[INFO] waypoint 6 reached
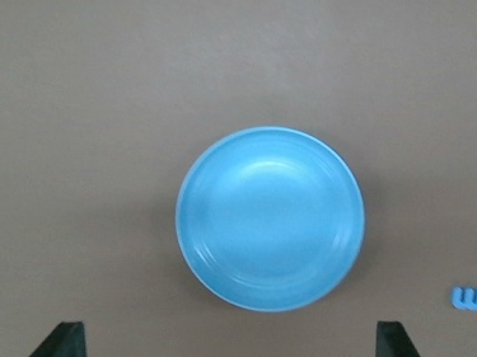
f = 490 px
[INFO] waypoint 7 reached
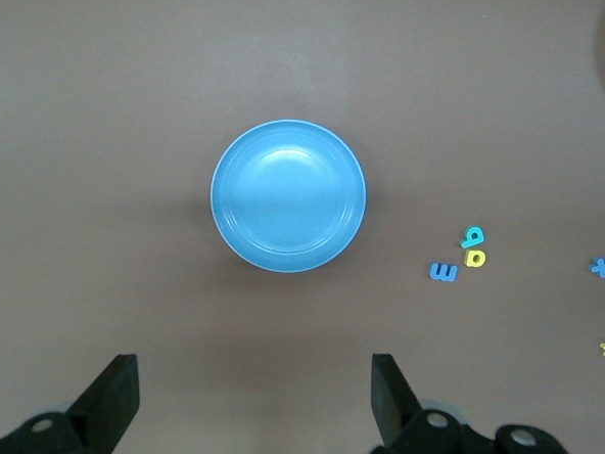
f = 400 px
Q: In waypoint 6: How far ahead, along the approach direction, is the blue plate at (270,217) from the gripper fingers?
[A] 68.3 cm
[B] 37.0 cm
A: [B]
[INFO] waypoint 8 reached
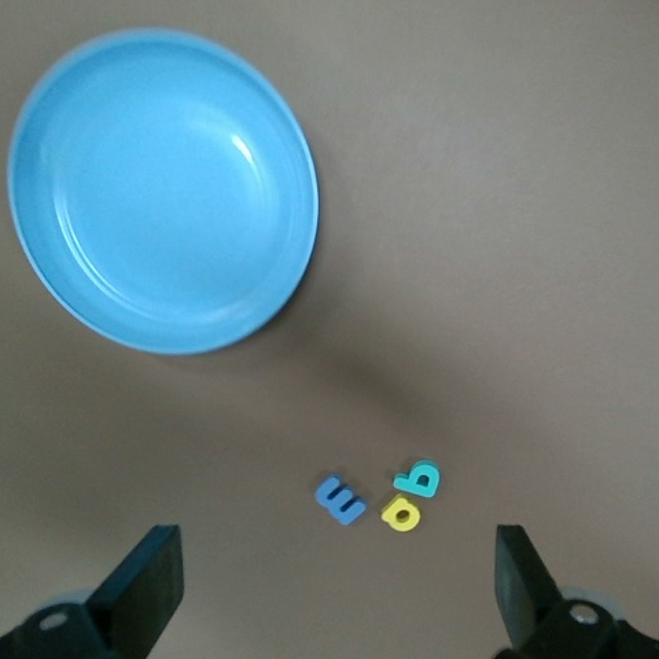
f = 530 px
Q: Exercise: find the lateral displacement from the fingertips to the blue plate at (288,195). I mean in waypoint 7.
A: right by 2.0 cm
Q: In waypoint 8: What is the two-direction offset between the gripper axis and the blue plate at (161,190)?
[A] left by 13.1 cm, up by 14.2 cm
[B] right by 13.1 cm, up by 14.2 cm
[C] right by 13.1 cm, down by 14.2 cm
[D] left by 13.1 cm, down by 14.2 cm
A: [A]
